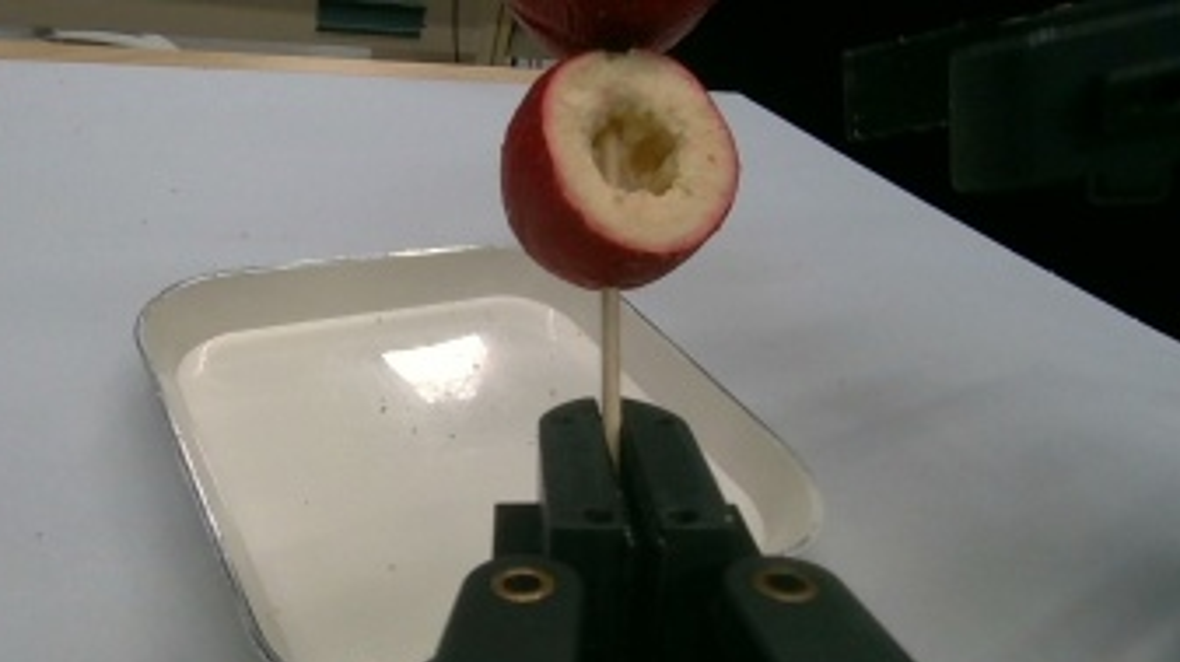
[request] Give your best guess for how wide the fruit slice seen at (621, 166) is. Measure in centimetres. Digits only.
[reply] 2.6
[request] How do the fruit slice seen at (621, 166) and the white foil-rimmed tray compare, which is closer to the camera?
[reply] fruit slice
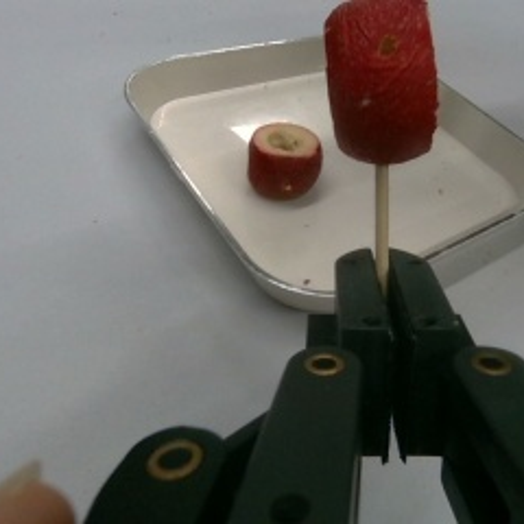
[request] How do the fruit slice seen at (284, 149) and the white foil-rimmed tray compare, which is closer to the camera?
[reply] fruit slice
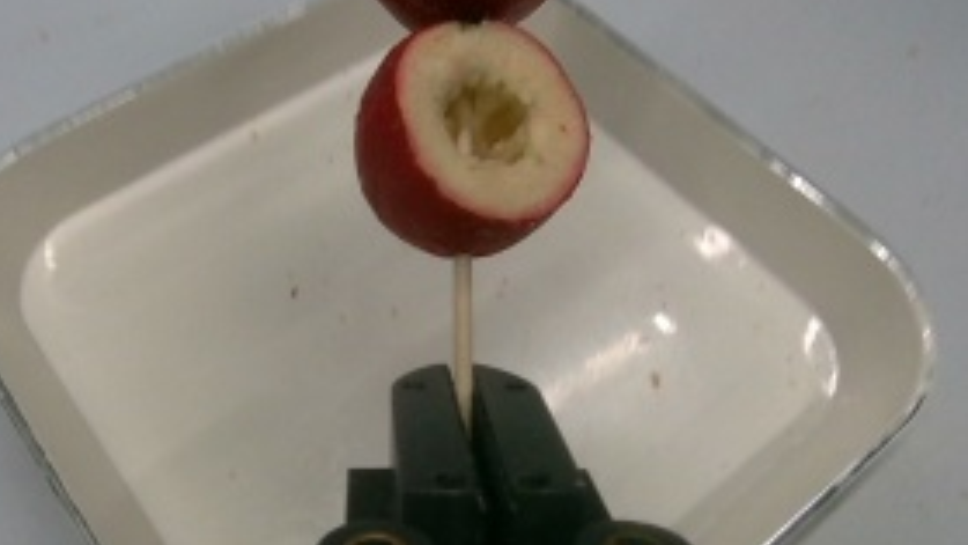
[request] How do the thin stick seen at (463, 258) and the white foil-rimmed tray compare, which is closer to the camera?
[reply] thin stick
